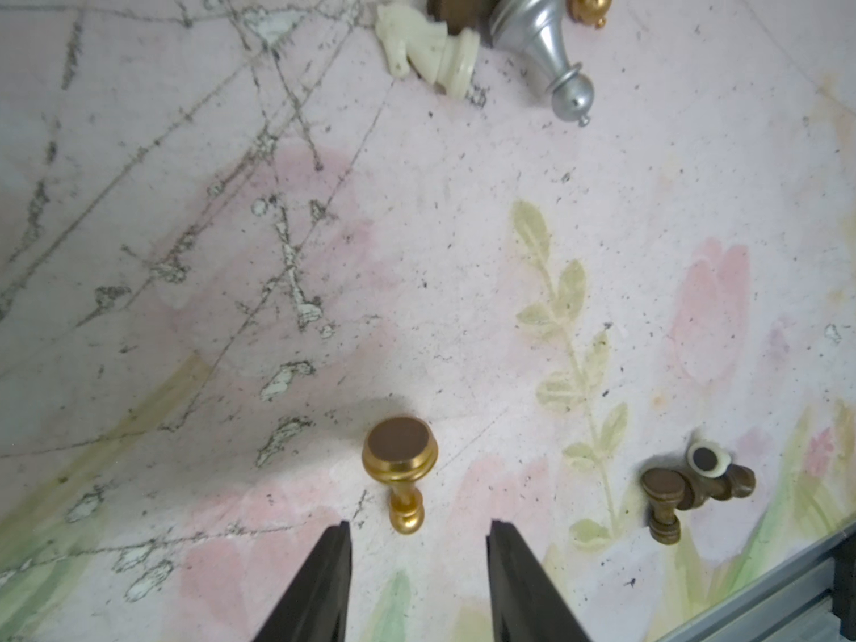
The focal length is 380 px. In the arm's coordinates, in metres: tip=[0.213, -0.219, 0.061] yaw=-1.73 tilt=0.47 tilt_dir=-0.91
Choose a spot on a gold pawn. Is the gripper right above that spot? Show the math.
Gold pawn: at (401, 466)
Going straight down, the gripper lands at: (392, 492)
Offset right in the picture ≈ 0.003 m
Offset up in the picture ≈ 0.009 m
Picture right, in the arm's axes = (cos(yaw), sin(yaw)) = (cos(-1.73), sin(-1.73)) = (-0.159, -0.987)
Picture up, in the arm's axes = (-sin(yaw), cos(yaw)) = (0.987, -0.159)
Move = offset right · picture right + offset up · picture up = 0.003 · (-0.159, -0.987) + 0.009 · (0.987, -0.159) = (0.008, -0.004) m
Goal = tip + move = (0.213, -0.219) + (0.008, -0.004) = (0.221, -0.223) m
Length of the move = √(0.008² + (-0.004)²) = 0.009 m
Lined up (within 0.02 m)? 0.009 < 0.02, so yes
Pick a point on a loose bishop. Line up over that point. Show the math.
Loose bishop: at (548, 53)
Going straight down, the gripper lands at: (392, 492)
Offset right in the picture ≈ 0.051 m
Offset up in the picture ≈ 0.127 m
Picture right, in the arm's axes = (cos(yaw), sin(yaw)) = (cos(-1.73), sin(-1.73)) = (-0.159, -0.987)
Picture up, in the arm's axes = (-sin(yaw), cos(yaw)) = (0.987, -0.159)
Move = offset right · picture right + offset up · picture up = 0.051 · (-0.159, -0.987) + 0.127 · (0.987, -0.159) = (0.117, -0.071) m
Goal = tip + move = (0.213, -0.219) + (0.117, -0.071) = (0.330, -0.290) m
Length of the move = √(0.117² + (-0.071)²) = 0.137 m
Lined up before the move (within 0.02 m)? 0.137 ≥ 0.02, so no
